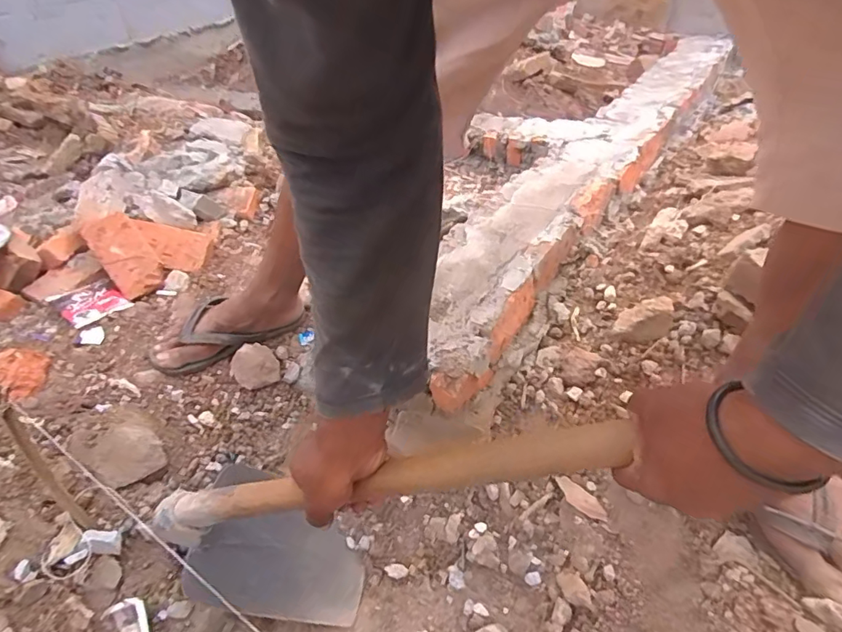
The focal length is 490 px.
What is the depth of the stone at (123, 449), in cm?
66.5
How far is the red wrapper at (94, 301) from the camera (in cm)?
82.8
